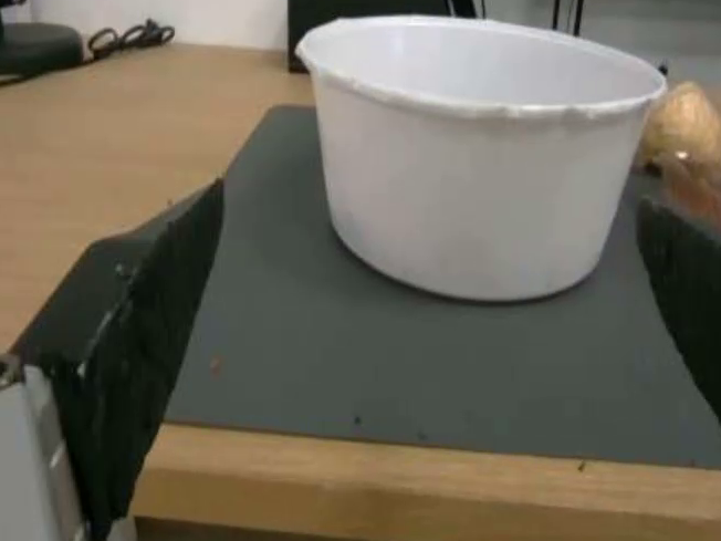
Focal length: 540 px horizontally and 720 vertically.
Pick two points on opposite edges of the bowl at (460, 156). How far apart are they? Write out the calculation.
Actual span ≈ 17.6 cm
Opposite edges: (319, 133), (624, 184)
Span in pixels = sqrt((624 - 319)^2 + (184 - 133)^2) = 309 px
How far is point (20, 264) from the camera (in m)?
0.314
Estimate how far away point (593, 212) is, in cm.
29.4
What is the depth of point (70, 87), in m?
0.602
